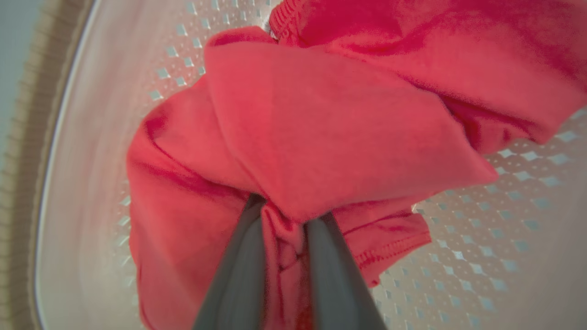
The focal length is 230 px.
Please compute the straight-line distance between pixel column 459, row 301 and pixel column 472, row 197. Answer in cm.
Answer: It's about 6.4 centimetres.
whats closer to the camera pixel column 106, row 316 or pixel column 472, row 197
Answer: It's pixel column 106, row 316.
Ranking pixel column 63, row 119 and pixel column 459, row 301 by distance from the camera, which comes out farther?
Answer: Pixel column 459, row 301, it's more distant.
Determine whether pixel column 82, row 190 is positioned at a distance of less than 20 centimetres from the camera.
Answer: Yep.
